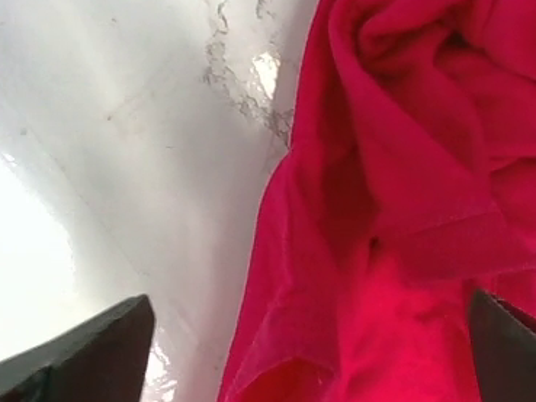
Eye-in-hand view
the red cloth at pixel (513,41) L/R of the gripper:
right
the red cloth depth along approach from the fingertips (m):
0.063
